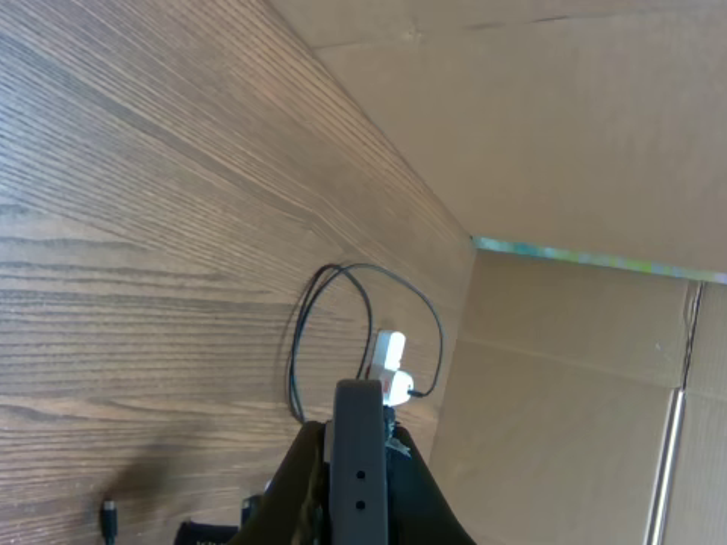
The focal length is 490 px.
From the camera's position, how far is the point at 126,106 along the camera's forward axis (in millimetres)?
353

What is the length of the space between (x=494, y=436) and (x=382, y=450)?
1037 millimetres

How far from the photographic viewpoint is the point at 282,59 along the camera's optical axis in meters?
0.49

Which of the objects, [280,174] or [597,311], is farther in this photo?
[597,311]

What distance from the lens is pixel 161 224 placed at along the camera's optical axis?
0.39m

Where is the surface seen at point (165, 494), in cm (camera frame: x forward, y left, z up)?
(44.0, 17.8, -20.0)

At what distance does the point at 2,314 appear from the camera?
0.30 metres

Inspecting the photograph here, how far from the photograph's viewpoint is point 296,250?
1.816ft

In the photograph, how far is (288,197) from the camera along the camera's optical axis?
20.81 inches

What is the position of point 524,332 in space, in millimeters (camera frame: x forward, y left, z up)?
(1055, -346, -128)

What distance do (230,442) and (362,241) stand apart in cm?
31.1

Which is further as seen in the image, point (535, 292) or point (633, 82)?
point (535, 292)

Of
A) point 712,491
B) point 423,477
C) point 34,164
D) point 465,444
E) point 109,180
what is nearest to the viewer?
point 423,477

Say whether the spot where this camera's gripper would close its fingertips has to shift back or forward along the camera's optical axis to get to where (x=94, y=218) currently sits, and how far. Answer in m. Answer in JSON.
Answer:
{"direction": "forward", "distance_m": 0.249}

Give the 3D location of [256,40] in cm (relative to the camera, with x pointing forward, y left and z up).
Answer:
(45.2, 9.8, 21.4)

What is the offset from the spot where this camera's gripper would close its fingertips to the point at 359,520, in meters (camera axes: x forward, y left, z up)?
(-0.022, -0.001, -0.003)

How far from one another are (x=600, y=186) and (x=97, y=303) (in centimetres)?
58.5

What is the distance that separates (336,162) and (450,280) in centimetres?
49.9

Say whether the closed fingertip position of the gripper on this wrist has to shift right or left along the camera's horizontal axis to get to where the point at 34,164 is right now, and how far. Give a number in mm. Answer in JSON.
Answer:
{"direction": "left", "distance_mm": 205}

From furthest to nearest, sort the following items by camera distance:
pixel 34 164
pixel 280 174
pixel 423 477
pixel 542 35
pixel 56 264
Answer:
pixel 280 174, pixel 542 35, pixel 56 264, pixel 34 164, pixel 423 477

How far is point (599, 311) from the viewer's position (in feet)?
3.28

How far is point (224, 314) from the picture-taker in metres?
0.47

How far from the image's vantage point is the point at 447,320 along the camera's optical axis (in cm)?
104.1

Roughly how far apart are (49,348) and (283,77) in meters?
0.32

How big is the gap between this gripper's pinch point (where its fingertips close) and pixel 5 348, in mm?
308

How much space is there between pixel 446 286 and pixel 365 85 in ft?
1.73
